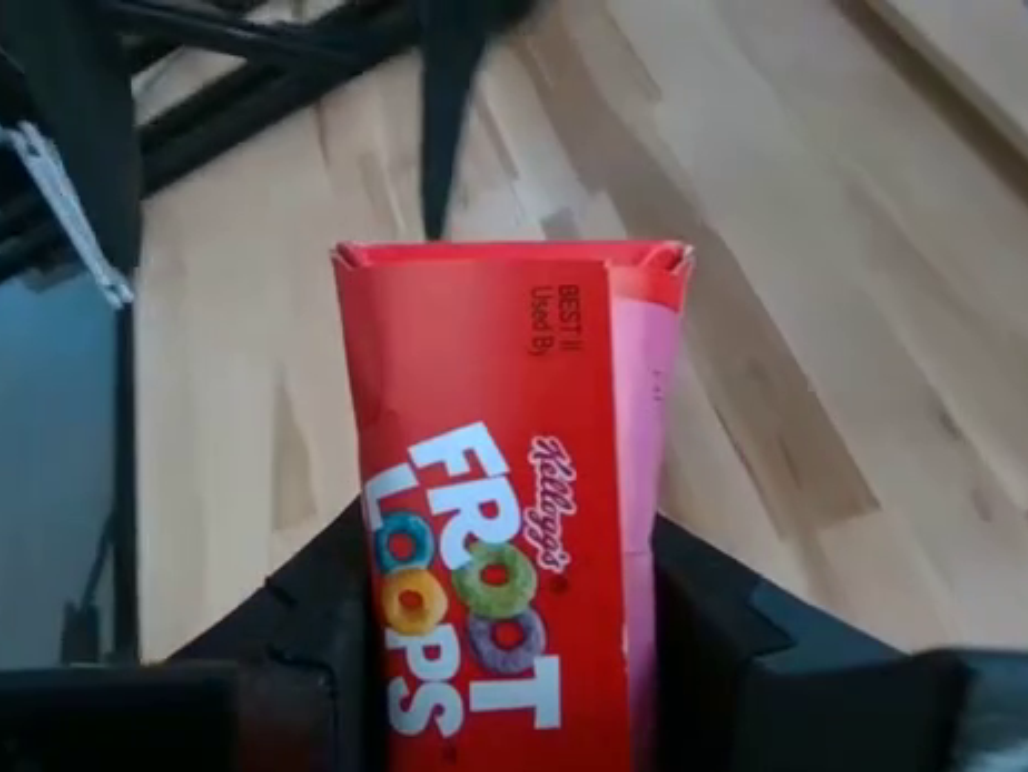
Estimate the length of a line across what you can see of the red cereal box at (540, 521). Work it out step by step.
True span ≈ 2.9 cm
Endpoints: (369, 523), (653, 520)
Span in pixels = √((653 − 369)² + (523 − 520)²) = 284 px
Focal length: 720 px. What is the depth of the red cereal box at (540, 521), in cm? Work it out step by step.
Distance from the camera = focal length × true span / span in pixels = 720 × 2.9 / 284 = 7.4 cm
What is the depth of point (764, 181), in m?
0.401
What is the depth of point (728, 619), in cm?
6.7
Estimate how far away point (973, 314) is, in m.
0.331
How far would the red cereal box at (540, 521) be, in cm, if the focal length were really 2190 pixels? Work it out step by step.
Distance from the camera = focal length × true span / span in pixels = 2190 × 2.9 / 284 = 22.4 cm
